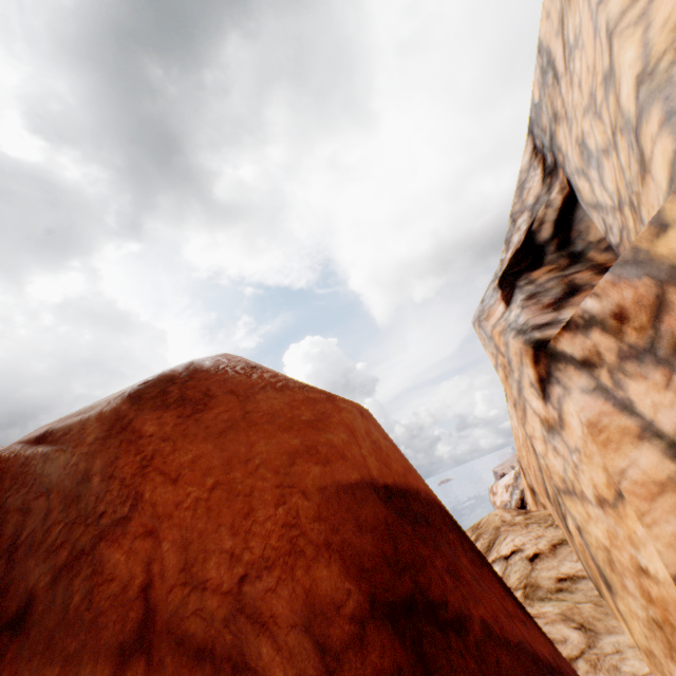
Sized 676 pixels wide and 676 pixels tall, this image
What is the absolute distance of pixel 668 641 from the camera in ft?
16.6

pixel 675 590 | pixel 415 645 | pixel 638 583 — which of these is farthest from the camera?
pixel 638 583

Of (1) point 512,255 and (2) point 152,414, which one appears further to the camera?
(1) point 512,255

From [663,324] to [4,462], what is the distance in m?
6.80

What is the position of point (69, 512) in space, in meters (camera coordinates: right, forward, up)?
(-1.44, 1.82, -0.94)

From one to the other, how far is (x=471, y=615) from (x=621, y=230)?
8776 mm

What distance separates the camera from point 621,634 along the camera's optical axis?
22.3 ft

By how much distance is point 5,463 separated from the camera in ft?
7.74

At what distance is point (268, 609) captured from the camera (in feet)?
4.17

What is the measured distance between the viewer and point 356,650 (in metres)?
1.13

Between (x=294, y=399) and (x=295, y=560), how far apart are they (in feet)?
3.26

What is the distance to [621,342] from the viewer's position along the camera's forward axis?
4.97 metres

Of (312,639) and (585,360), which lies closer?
(312,639)

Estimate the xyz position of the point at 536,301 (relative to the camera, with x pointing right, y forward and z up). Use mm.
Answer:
(5077, 8664, 934)

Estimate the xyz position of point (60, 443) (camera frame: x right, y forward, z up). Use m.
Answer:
(-1.83, 2.23, -0.69)

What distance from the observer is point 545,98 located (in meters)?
9.98

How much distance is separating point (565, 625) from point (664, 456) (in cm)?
564

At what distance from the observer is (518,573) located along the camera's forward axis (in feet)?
36.2

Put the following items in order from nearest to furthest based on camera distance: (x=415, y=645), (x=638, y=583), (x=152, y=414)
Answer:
(x=415, y=645) < (x=152, y=414) < (x=638, y=583)

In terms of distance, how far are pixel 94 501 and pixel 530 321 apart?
28.5 feet

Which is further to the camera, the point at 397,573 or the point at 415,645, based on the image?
the point at 397,573

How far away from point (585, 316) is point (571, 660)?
683 cm

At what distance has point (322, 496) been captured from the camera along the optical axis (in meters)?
1.55
